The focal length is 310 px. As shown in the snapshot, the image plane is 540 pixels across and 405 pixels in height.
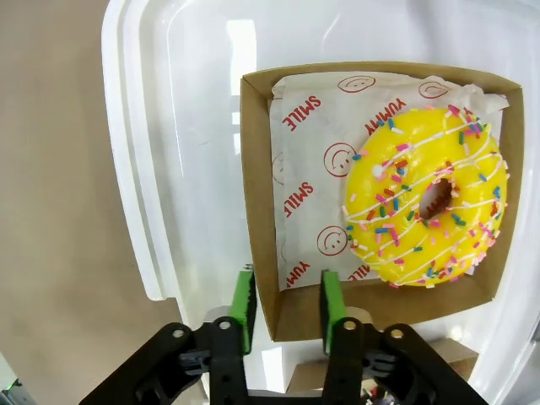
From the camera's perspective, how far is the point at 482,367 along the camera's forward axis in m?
0.215

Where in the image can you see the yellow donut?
(426, 198)

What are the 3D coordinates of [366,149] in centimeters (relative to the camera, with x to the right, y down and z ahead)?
(4.2, -2.7, 12.9)

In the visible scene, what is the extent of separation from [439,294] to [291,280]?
0.298 feet

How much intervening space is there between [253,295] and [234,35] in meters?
0.122

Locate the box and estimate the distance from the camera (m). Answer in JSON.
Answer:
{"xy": [256, 195], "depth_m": 0.135}

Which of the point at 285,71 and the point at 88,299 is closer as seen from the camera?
the point at 285,71

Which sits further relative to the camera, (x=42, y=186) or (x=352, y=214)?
(x=42, y=186)

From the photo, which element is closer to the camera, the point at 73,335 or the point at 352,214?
the point at 352,214

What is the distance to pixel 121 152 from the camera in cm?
12.7

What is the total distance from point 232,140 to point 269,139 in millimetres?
18

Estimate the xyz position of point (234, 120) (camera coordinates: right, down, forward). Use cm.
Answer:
(-1.7, -4.3, 14.3)

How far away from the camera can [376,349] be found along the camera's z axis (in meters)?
0.095

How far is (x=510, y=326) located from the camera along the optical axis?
0.199m

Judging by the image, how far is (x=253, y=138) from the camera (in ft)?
0.419

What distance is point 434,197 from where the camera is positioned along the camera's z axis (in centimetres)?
15.3

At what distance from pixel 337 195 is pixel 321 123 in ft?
0.126

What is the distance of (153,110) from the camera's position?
0.433 feet

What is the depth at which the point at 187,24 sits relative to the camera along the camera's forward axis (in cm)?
12.4
